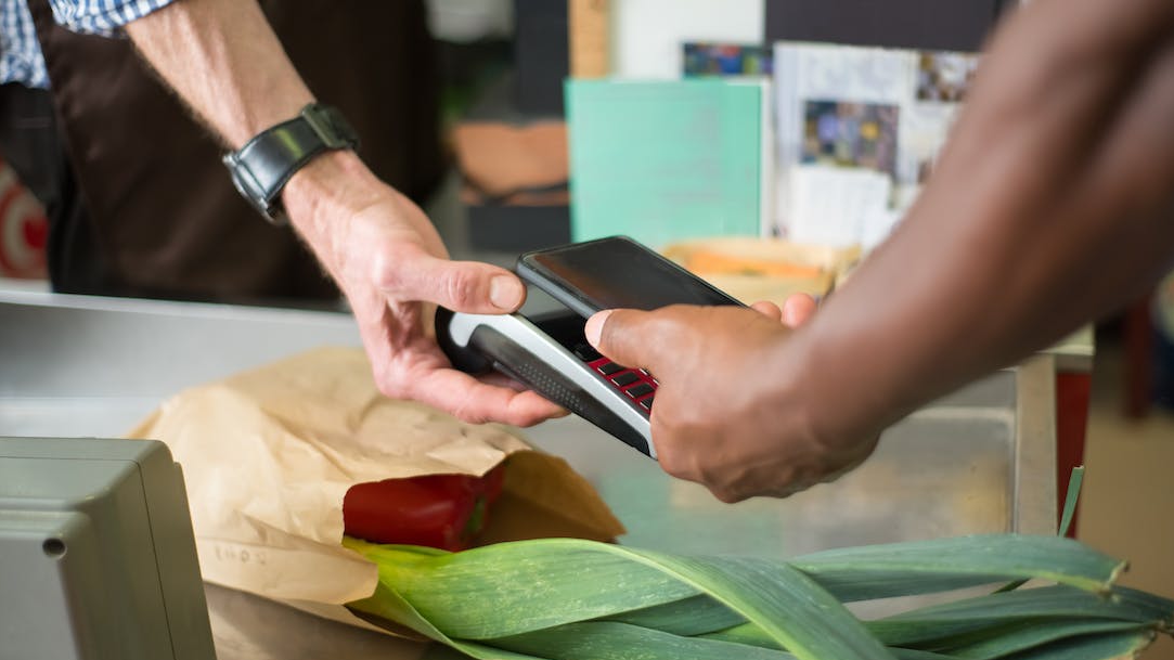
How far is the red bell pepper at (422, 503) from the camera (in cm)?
68.7
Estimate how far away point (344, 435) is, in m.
0.709
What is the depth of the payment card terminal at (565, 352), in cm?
69.0
